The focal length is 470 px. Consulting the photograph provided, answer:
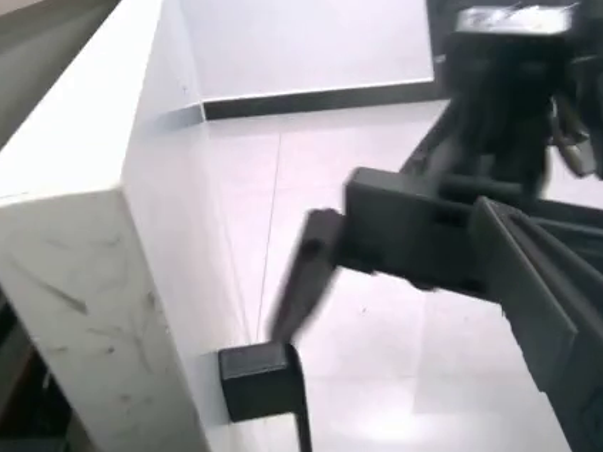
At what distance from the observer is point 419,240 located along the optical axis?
0.613 feet

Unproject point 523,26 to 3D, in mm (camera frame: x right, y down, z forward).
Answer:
(64, -58, 141)

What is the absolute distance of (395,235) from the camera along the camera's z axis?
0.19m

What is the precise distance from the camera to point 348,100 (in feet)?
5.31

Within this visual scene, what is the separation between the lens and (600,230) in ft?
0.53

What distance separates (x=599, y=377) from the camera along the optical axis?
8.3 cm

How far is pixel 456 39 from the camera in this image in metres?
0.15

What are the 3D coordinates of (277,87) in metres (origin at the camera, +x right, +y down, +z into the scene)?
(-0.085, -0.444, 1.504)

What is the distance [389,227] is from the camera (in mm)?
190

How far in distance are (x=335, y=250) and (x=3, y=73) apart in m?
0.17

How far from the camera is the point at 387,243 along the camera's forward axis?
0.19m
